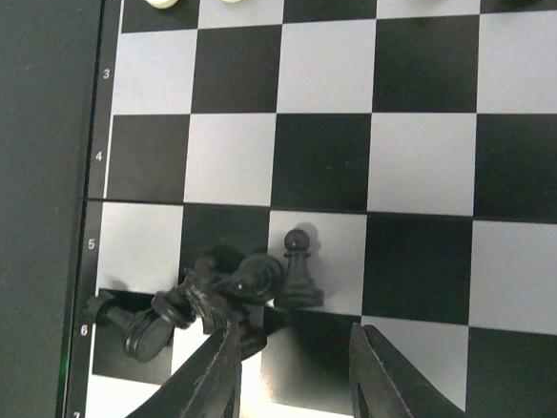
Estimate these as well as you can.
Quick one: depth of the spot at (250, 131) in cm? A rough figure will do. 13
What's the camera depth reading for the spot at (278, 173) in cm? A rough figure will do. 13
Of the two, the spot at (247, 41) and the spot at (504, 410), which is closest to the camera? spot at (504, 410)
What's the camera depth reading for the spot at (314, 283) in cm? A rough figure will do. 11
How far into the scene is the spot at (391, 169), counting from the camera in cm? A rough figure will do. 12
